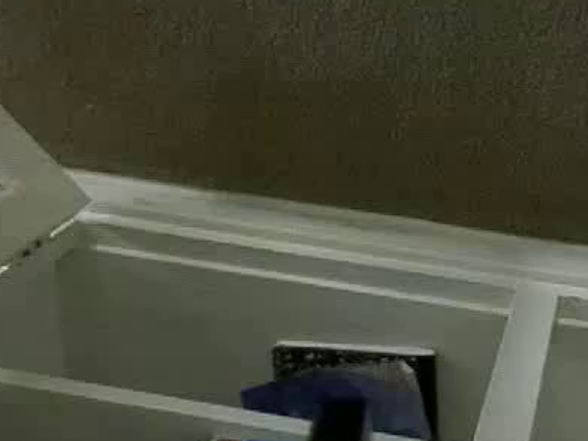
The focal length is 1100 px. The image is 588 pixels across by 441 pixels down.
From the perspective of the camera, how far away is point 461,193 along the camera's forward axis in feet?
4.132

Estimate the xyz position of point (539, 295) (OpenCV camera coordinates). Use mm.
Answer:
(262, 79, 1145)

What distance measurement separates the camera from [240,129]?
51.86 inches

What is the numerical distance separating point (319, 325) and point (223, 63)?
31.9 centimetres

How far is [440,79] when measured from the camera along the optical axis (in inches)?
48.15

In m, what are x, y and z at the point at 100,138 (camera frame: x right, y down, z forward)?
(-0.225, -0.097, 1.378)

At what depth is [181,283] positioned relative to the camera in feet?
4.208

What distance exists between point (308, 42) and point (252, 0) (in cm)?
7.7

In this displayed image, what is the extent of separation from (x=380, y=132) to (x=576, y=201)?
0.779ft

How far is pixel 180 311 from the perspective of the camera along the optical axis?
4.253 ft

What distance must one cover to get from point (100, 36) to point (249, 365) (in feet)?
1.365

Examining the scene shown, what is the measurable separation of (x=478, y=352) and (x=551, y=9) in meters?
0.379

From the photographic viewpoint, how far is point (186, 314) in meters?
1.296

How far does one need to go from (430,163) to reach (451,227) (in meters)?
0.080

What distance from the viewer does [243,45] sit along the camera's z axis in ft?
4.203

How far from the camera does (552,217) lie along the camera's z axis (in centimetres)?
123.6

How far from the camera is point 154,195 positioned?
4.430ft

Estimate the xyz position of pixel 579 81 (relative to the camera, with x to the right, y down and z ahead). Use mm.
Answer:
(311, -152, 1174)
